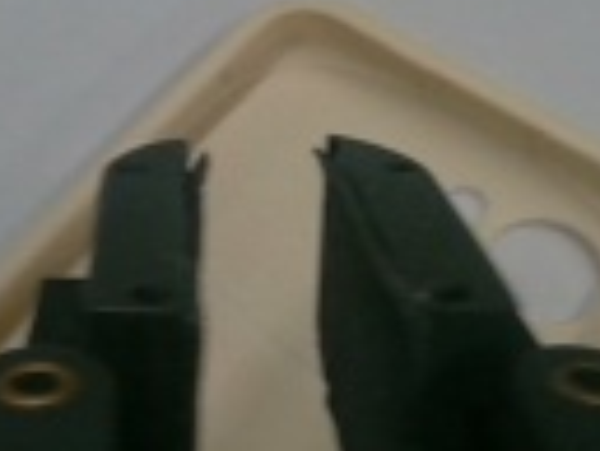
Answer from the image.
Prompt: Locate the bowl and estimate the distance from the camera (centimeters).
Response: I can't answer that: there isn't a bowl in the photo.

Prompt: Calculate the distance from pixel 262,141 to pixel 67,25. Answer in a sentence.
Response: Pixel 67,25 lies at a distance from pixel 262,141 of about 4.2 centimeters.

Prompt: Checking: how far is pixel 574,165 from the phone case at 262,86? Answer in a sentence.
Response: Between pixel 574,165 and the phone case at 262,86, the distance is 5.3 centimeters.

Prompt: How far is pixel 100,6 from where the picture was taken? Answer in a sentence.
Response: In camera coordinates, pixel 100,6 has a depth of 18.0 centimeters.

